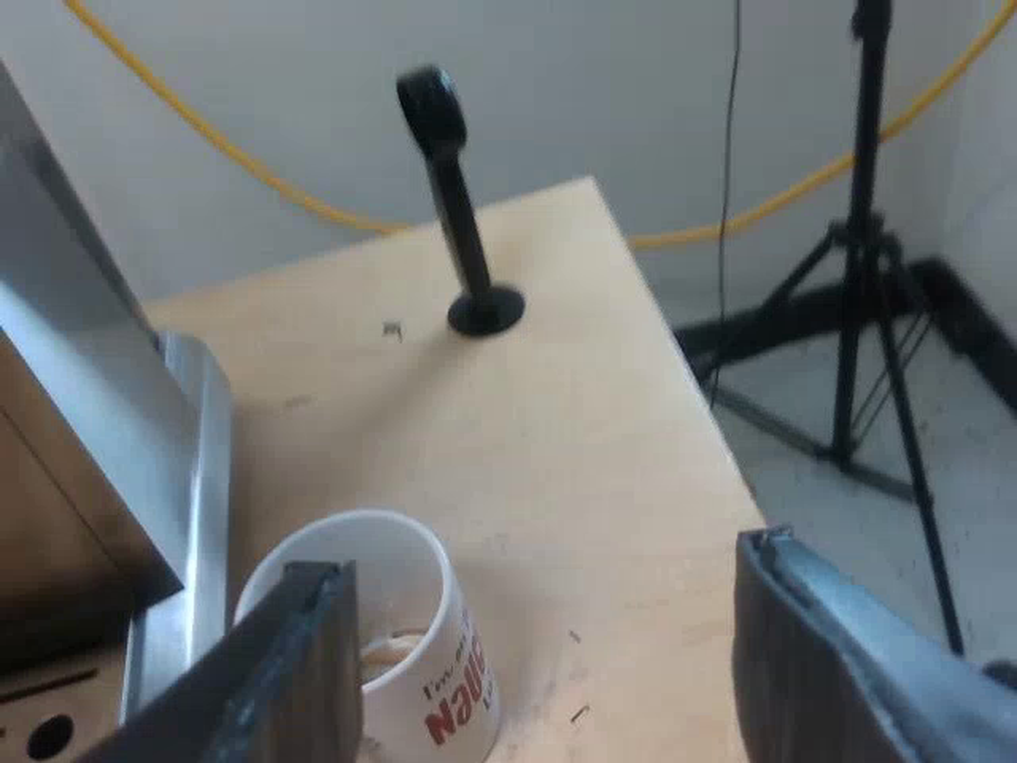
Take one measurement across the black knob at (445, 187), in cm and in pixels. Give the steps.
True span: about 16.2 cm
Edges: (408, 73), (493, 334)
Apparent span = sqrt((493 - 408)^2 + (334 - 73)^2) = 274 px
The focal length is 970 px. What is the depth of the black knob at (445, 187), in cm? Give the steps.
Depth = focal length * true span / apparent span = 970 * 16.2 / 274 = 57.4 cm
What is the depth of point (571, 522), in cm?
47.9
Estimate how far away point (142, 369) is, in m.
0.452
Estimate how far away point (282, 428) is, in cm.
56.4
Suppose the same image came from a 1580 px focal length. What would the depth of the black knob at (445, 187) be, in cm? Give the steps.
Depth = focal length * true span / apparent span = 1580 * 16.2 / 274 = 93.4 cm
